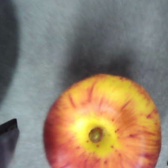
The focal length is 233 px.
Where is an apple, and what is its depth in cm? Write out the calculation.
Position in the image: (102, 133)
Edges: (44, 139), (160, 128)
Span in pixels = sqrt((160 - 44)**2 + (139 - 128)**2) = 117 px
True span ~ 6.4 cm
Depth = focal length * true span / span in pixels = 233 * 6.4 / 117 = 12.7 cm
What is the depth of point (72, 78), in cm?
18.6
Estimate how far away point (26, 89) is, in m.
0.186
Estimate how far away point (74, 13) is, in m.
0.186
